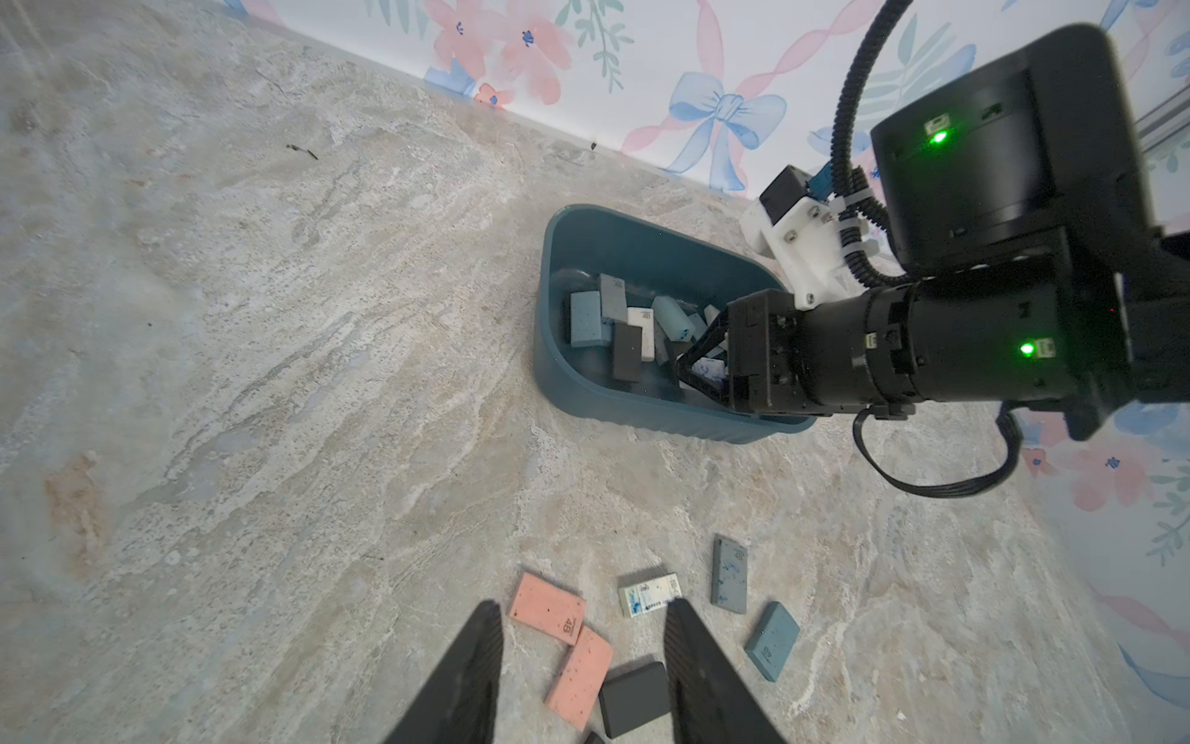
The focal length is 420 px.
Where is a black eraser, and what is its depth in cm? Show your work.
Location: (625, 339)
Endpoints: (626, 380), (627, 323)
Span in the image = √((627 − 626)² + (380 − 323)²) = 57 px
Real span ≈ 4.5 cm
Distance = focal length × real span / span in the image = 420 × 4.5 / 57 = 33.2 cm
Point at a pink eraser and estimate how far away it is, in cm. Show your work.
Location: (547, 608)
Endpoints: (515, 593), (581, 623)
Span in the image = √((581 − 515)² + (623 − 593)²) = 72 px
Real span ≈ 4.5 cm
Distance = focal length × real span / span in the image = 420 × 4.5 / 72 = 26.2 cm
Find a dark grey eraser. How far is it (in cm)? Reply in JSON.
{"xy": [729, 571], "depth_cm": 31.0}
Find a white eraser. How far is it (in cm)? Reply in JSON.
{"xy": [642, 597], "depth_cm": 27.7}
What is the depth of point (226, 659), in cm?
20.0
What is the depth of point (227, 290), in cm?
27.0
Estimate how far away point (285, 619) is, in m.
0.214
